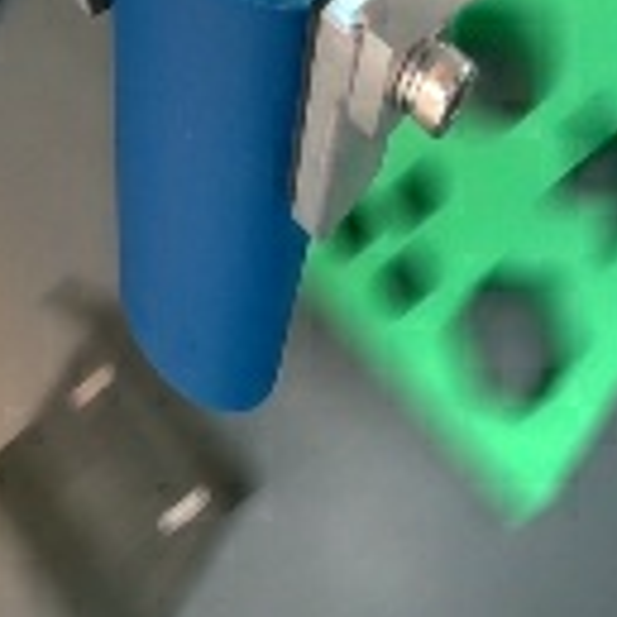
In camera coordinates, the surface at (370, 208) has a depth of 382 millimeters.
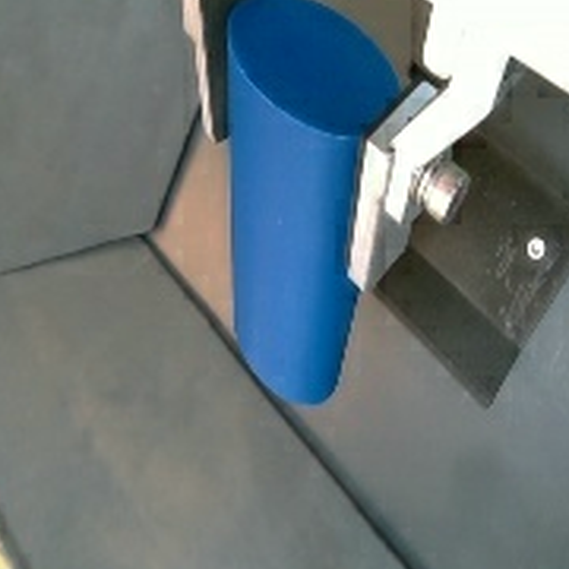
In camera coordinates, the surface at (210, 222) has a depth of 440 millimeters.
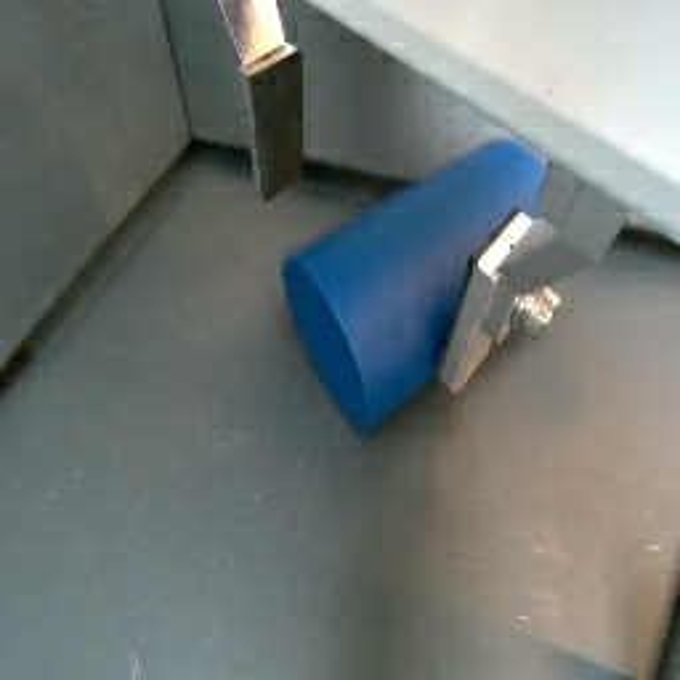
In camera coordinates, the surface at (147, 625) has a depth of 110 millimeters.
